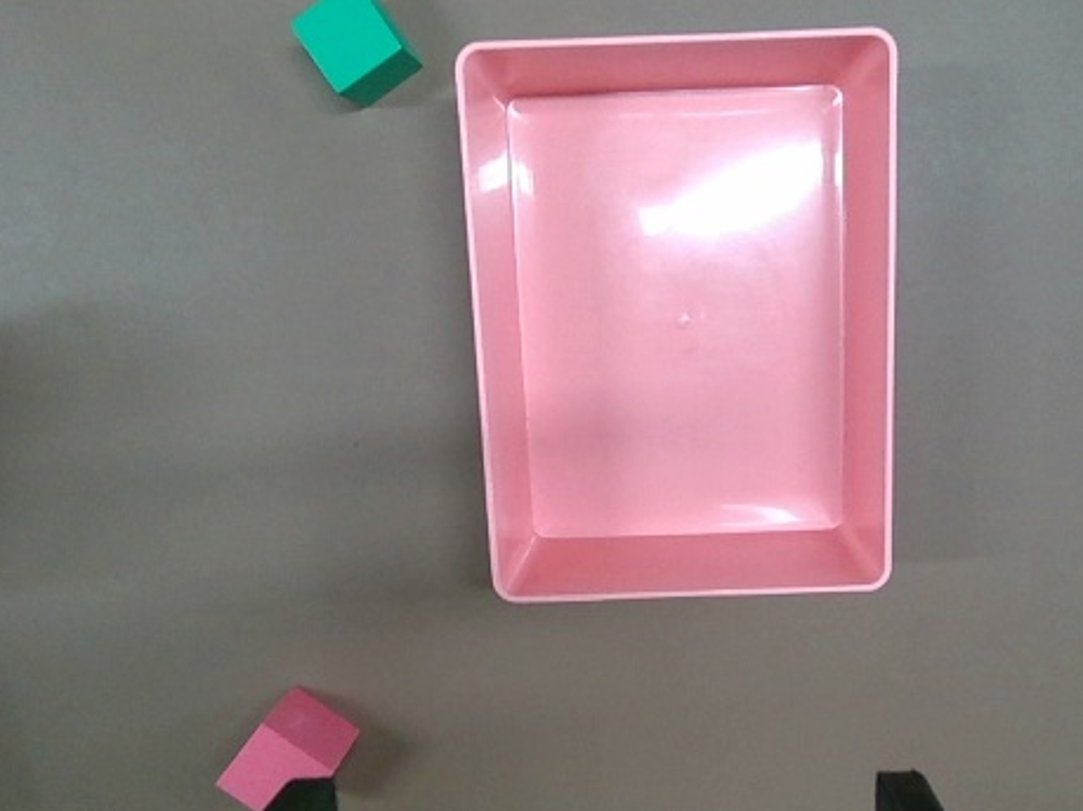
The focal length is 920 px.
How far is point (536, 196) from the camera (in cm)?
60.2
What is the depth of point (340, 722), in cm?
67.3
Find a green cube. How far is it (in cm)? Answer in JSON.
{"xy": [345, 31], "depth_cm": 53.6}
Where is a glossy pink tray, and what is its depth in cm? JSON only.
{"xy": [680, 196], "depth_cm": 60.2}
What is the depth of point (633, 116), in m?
0.591
